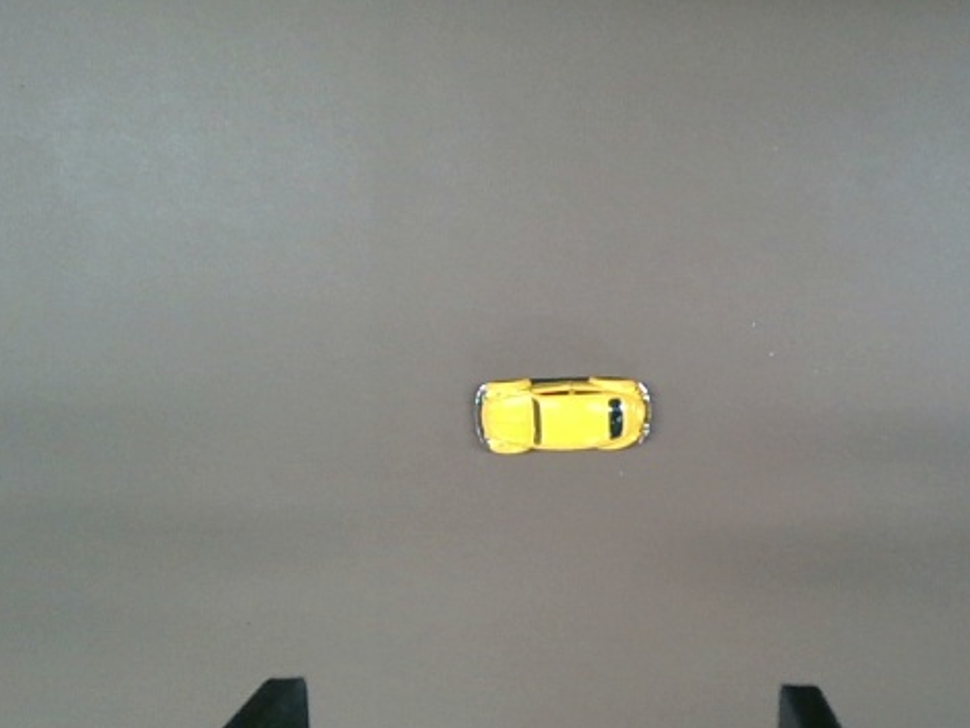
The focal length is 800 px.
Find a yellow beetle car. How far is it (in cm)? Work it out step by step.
Pixel: (571, 412)
Opposite edges: (476, 418), (650, 411)
Size in pixels = √((650 - 476)² + (418 - 411)²) = 174 px
Actual size ≈ 11.1 cm
Distance = focal length · actual size / size in pixels = 800 · 11.1 / 174 = 51.0 cm
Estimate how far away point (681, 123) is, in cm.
50.1
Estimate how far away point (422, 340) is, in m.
0.52
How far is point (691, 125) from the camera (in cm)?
50.1
